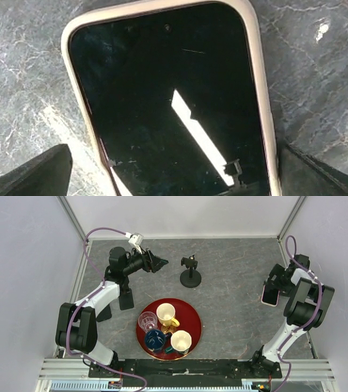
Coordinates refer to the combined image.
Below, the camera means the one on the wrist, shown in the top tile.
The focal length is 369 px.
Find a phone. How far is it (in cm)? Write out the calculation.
Position in the image: (176, 149)
Edges: (104, 172), (276, 141)
Size in pixels = sqrt((276 - 104)^2 + (172 - 141)^2) = 175 px
Physical size ≈ 7.6 cm
Distance = focal length * physical size / size in pixels = 369 * 7.6 / 175 = 16.0 cm
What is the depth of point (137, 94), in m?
0.143
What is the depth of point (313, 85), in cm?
13.7
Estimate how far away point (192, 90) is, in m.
0.136
